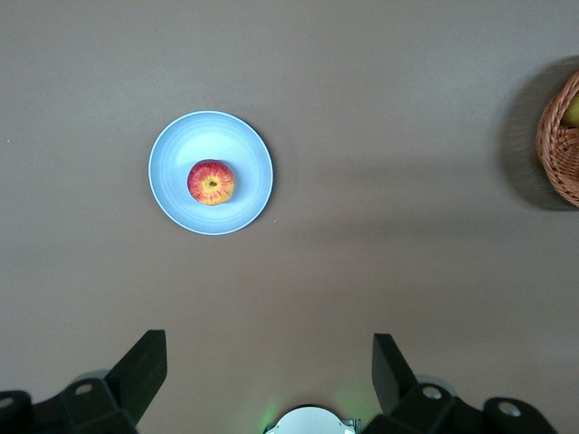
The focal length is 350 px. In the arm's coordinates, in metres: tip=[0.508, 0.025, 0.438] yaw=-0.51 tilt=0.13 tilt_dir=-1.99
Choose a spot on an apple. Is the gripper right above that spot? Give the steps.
Apple: pixel (210, 180)
Where the gripper would land: (283, 202)
Offset right in the image ≈ -0.108 m
Offset up in the image ≈ 0.045 m
Image right, in the arm's axes = (cos(yaw), sin(yaw)) = (cos(-0.51), sin(-0.51)) = (0.873, -0.488)
Image up, in the arm's axes = (-sin(yaw), cos(yaw)) = (0.488, 0.873)
Move = offset right × image right + offset up × image up = -0.108 × (0.873, -0.488) + 0.045 × (0.488, 0.873) = (-0.072, 0.092) m
New position = tip + move = (0.508, 0.025) + (-0.072, 0.092) = (0.436, 0.117) m
Distance to move = √((-0.072)² + 0.092²) = 0.117 m
Lined up (within 0.02 m)? 0.117 ≥ 0.02, so no
